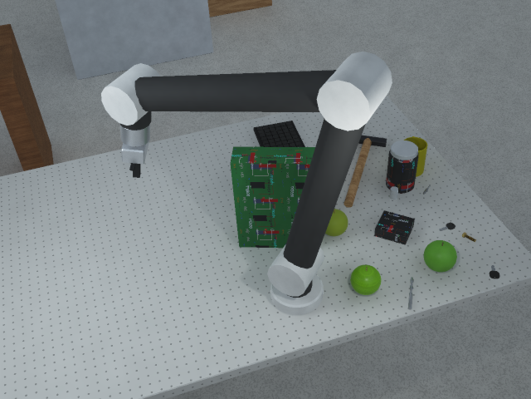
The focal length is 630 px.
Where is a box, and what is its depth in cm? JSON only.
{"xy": [394, 227], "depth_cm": 162.3}
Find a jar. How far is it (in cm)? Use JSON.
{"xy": [402, 166], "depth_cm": 169.4}
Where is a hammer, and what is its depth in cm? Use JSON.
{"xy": [361, 165], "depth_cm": 182.6}
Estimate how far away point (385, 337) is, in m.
2.223
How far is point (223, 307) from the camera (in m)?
1.489
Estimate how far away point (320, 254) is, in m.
1.433
